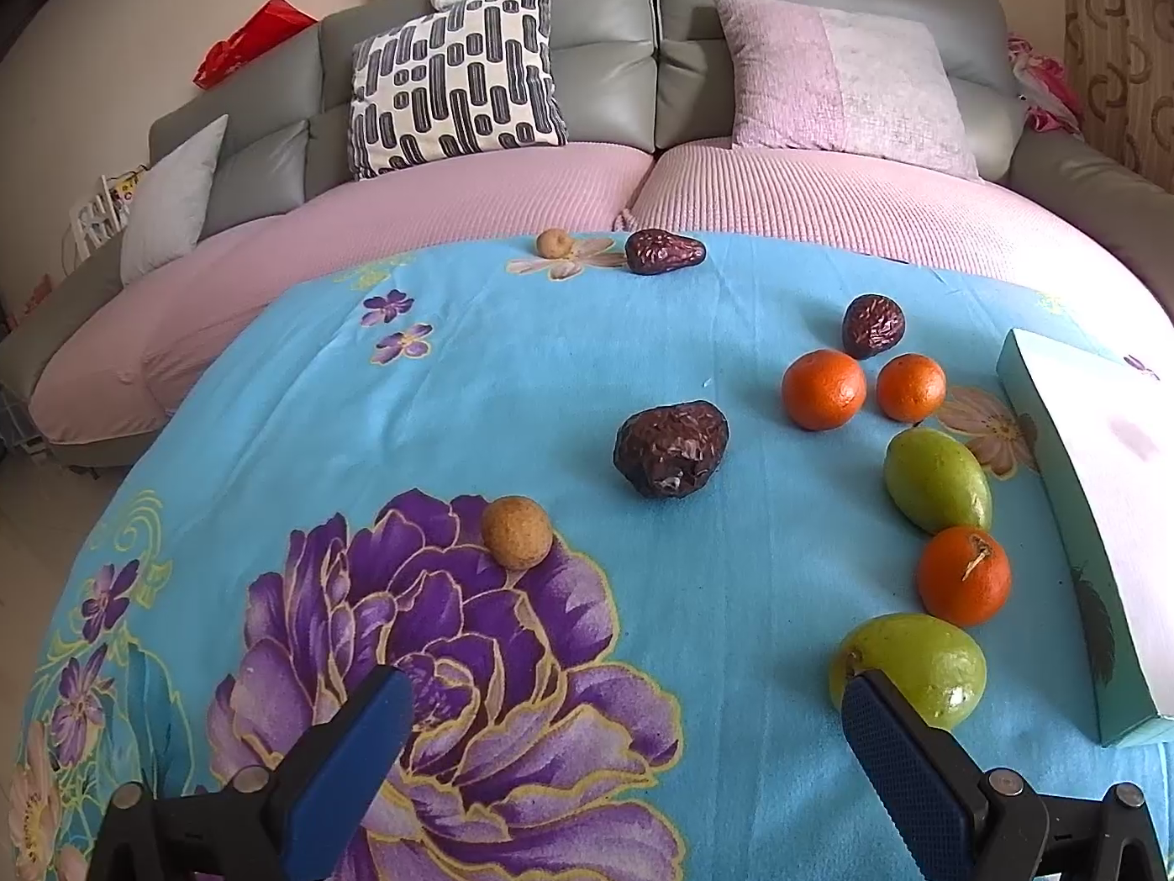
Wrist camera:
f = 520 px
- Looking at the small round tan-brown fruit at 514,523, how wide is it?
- About 2.5 centimeters.
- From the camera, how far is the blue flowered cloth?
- About 12.8 centimeters.
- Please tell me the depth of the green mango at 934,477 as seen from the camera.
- About 16.9 centimeters.
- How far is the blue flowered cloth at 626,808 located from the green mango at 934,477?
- About 15.6 centimeters.
